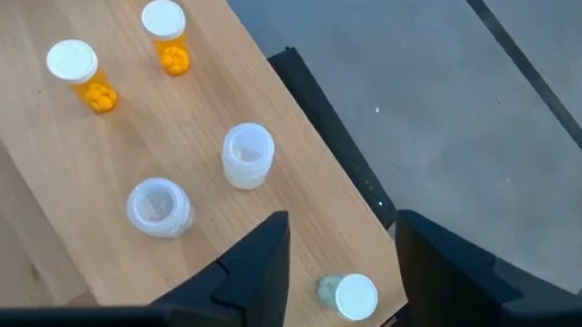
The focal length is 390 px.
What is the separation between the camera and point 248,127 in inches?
9.47

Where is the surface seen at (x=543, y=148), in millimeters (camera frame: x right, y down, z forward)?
(1047, -64, 1527)

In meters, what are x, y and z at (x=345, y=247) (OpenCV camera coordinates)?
(0.043, 0.065, 0.295)

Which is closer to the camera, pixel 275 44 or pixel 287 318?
pixel 287 318

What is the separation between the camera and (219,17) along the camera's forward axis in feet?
1.07

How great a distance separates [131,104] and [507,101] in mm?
1639

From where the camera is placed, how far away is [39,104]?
28.7 cm

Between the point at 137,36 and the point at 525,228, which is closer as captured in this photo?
the point at 137,36

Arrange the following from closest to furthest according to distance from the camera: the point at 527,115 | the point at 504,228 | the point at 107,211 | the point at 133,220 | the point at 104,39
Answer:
the point at 133,220 → the point at 107,211 → the point at 104,39 → the point at 504,228 → the point at 527,115

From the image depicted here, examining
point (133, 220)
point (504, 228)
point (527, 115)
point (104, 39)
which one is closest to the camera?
point (133, 220)

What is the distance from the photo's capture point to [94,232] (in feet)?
0.89

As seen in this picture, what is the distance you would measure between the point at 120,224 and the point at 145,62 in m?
0.13

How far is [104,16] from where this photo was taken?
313 millimetres

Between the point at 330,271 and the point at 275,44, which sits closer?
the point at 330,271

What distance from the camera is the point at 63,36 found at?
303 millimetres

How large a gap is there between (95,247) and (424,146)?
1.34 metres

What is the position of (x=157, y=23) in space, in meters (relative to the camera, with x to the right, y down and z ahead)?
(-0.087, -0.092, 0.256)

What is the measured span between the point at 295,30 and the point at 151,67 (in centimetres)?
125.6

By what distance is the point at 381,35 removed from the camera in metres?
1.53

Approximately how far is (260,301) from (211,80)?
0.27m

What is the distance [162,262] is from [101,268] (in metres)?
0.04

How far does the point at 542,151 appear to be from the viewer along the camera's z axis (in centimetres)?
152.2

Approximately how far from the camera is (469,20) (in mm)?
1626
